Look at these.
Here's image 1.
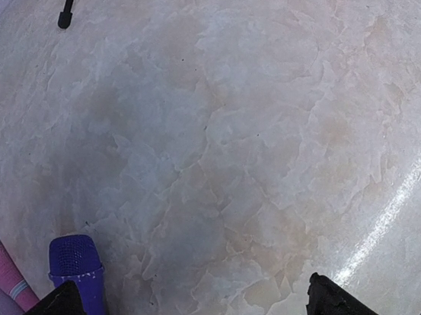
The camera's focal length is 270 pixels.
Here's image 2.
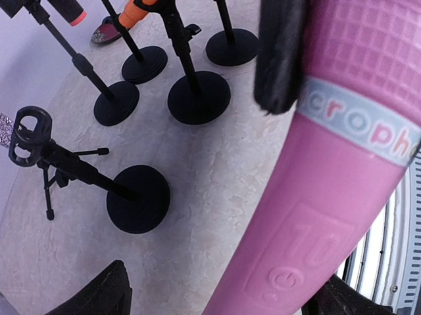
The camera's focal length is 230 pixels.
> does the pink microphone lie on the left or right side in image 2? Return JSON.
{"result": "right"}
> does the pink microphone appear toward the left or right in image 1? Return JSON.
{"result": "left"}
